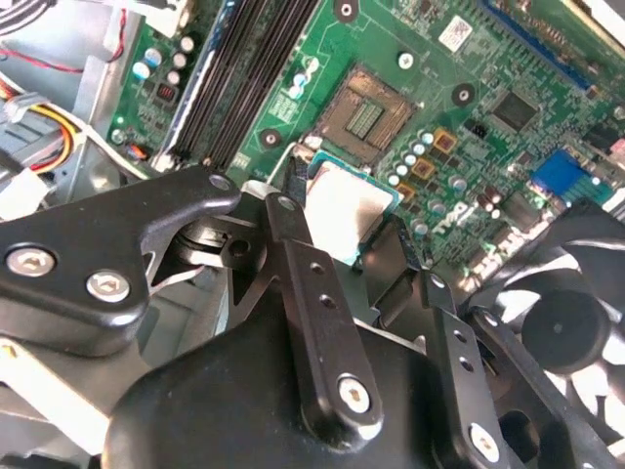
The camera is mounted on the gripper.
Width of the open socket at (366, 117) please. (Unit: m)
0.040 m
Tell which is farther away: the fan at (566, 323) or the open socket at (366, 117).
The open socket
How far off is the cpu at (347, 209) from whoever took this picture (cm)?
15.1 cm
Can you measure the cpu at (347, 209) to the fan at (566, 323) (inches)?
4.1 in
